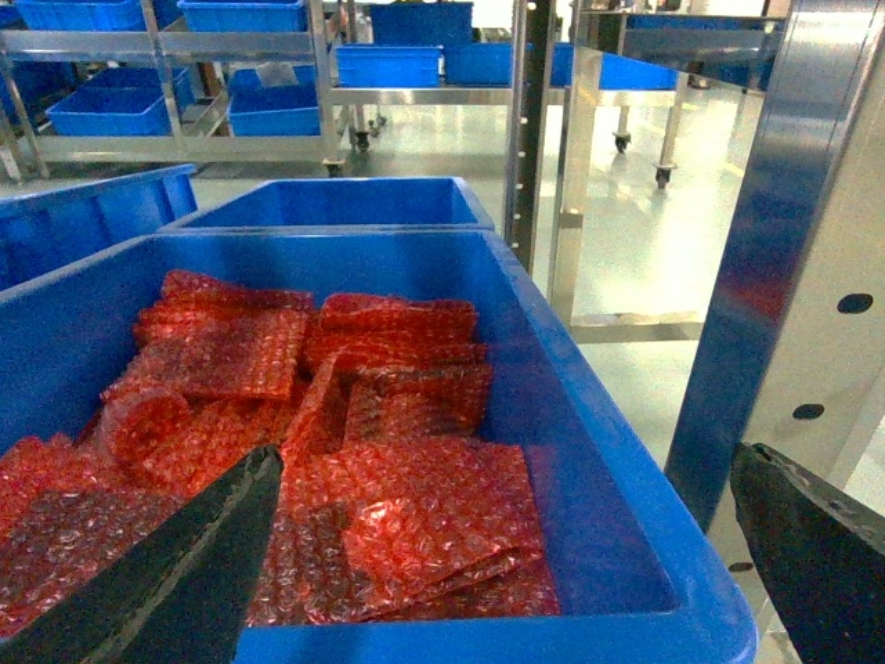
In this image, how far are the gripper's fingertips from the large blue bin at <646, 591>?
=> About 7.6 centimetres.
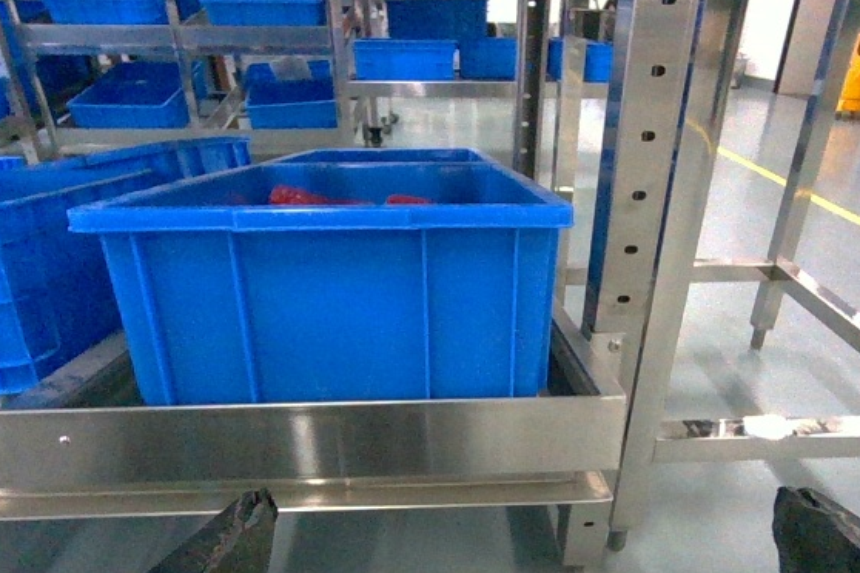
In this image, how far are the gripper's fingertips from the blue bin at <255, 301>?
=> About 40.2 centimetres.
